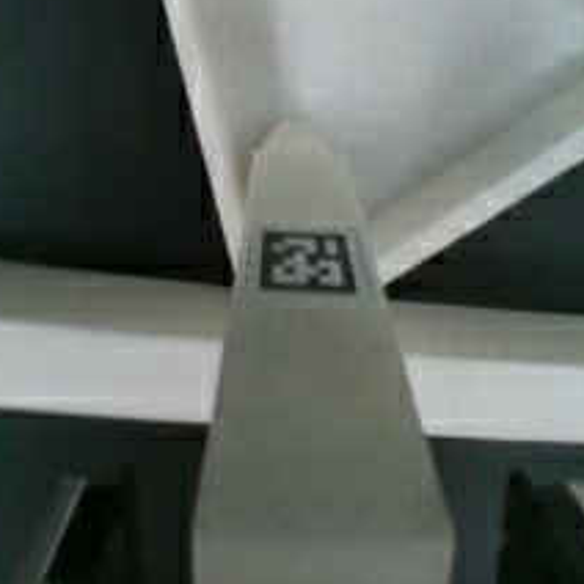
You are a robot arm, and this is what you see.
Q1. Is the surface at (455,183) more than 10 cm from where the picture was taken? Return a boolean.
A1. true

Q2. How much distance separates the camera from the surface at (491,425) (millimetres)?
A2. 178 mm

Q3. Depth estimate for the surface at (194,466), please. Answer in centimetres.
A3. 20.9 cm

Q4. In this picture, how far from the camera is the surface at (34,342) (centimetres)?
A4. 15.8 cm

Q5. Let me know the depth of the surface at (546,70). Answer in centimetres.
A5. 17.4 cm

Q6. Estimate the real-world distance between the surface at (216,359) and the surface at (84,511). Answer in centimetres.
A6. 8.9 cm

